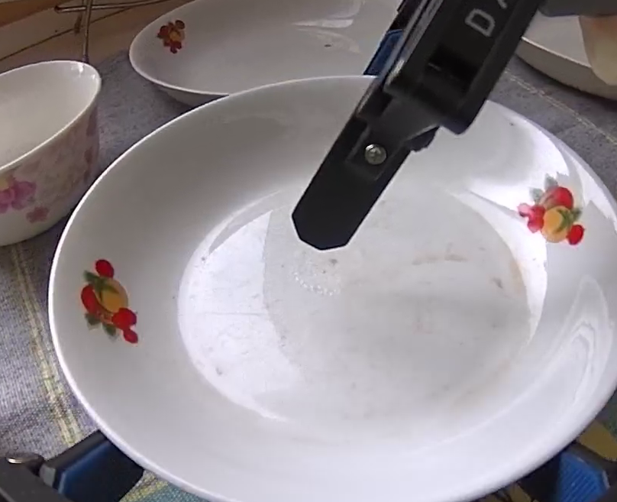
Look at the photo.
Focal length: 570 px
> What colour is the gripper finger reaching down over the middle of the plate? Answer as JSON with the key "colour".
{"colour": "black"}
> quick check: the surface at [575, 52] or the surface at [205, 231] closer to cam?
Between the surface at [575, 52] and the surface at [205, 231], the lens is nearest to the surface at [205, 231].
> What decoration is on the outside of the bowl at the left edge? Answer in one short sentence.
The bowl is decorated with pink flowers.
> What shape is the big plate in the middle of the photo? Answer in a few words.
Round, like a circle
